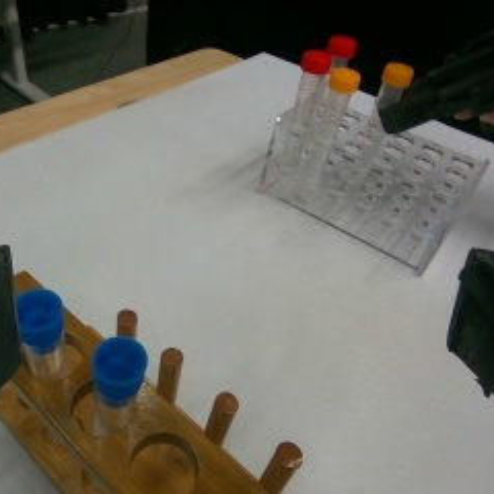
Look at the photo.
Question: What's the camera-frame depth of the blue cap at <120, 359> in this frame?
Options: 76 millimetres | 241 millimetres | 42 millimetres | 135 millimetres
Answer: 135 millimetres

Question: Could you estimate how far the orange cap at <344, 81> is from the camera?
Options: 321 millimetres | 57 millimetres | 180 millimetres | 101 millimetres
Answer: 321 millimetres

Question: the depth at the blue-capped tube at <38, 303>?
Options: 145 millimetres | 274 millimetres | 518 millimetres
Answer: 145 millimetres

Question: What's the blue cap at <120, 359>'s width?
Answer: 15 millimetres

